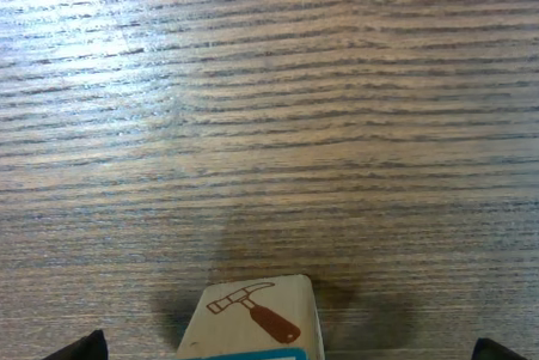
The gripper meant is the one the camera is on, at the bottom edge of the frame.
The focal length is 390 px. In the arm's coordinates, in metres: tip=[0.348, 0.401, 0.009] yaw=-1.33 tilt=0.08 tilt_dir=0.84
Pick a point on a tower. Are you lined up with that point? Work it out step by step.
Tower: pixel (253, 322)
Where the gripper would land: (290, 314)
Offset right in the image ≈ -0.008 m
Offset up in the image ≈ 0.010 m (measured parallel to the ground, though from here the point appears below the landing spot)
Image right, in the arm's axes = (cos(yaw), sin(yaw)) = (cos(-1.33), sin(-1.33)) = (0.238, -0.971)
Image up, in the arm's axes = (-sin(yaw), cos(yaw)) = (0.971, 0.238)
Move = offset right × image right + offset up × image up = -0.008 × (0.238, -0.971) + 0.010 × (0.971, 0.238) = (0.008, 0.010) m
New position = tip + move = (0.348, 0.401) + (0.008, 0.010) = (0.356, 0.411) m
Length of the move = √(0.008² + 0.010²) = 0.013 m
Lined up (within 0.02 m)? 0.013 < 0.02, so yes
